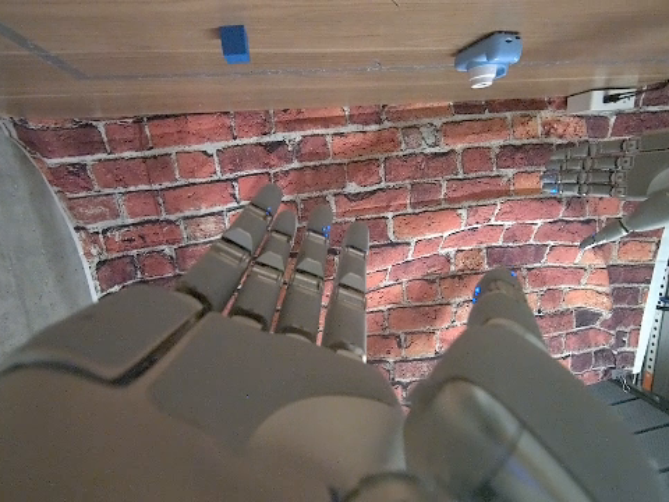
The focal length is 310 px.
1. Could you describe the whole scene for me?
A large grey robotic hand reaches in from the bottom of the view, with a second robotic hand visible at the right. Behind them is a surface with a red brick pattern, and along the top is a wooden tabletop with a small blue block and a light blue object with a white tip on it.
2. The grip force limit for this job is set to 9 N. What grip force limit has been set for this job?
The grip force limit is set to 9 N.
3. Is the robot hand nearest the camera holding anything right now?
No, its fingers are open and it doesn't appear to be holding anything.
4. Give me the depth of the spot at [489, 53].
The depth of the spot at [489, 53] is 0.425 m.
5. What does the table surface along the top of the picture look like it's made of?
Wood, or a wood-look laminate.
6. quick q: the small blue cube at [234, 42] under 0.7 m from the cam?
yes
